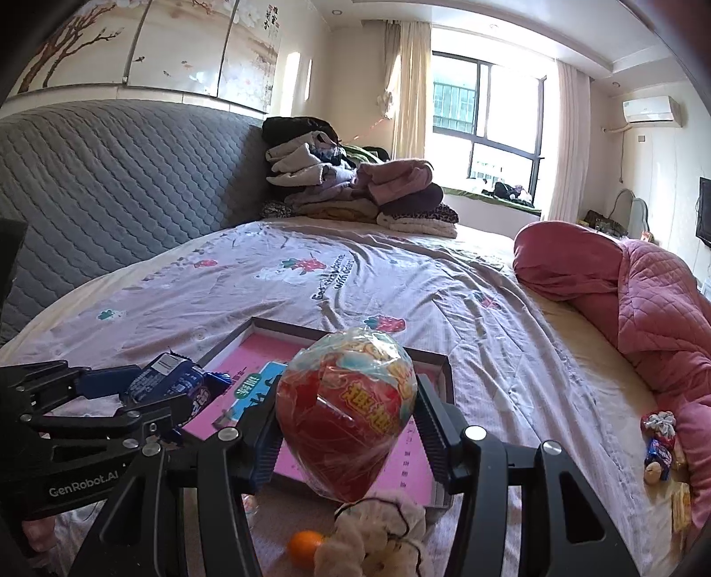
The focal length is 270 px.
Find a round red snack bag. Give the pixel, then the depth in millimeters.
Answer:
[346,413], 81 millimeters

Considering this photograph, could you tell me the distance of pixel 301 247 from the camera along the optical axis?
2.583 ft

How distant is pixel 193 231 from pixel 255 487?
1.083m

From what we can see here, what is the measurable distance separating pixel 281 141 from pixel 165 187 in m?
0.776

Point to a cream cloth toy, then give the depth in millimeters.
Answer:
[377, 532], 128 millimeters

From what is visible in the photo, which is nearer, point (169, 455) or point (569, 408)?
point (169, 455)

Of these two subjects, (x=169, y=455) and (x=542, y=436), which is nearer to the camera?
(x=169, y=455)

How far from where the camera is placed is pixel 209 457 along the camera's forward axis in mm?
61

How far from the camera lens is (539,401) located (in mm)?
309

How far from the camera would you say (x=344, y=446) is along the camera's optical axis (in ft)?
0.264

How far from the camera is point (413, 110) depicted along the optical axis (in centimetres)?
203.8

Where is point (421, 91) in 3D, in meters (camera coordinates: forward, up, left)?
(1.923, 2.093, -0.655)

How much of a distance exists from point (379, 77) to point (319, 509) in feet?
10.374

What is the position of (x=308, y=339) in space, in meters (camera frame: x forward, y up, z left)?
(0.399, -0.043, 0.066)

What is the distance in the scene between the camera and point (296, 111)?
1.868 m

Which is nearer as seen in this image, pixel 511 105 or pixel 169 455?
pixel 169 455

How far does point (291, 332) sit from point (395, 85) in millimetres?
2804

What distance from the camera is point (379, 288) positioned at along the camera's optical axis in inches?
23.59

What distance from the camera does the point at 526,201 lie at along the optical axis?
244.6 centimetres
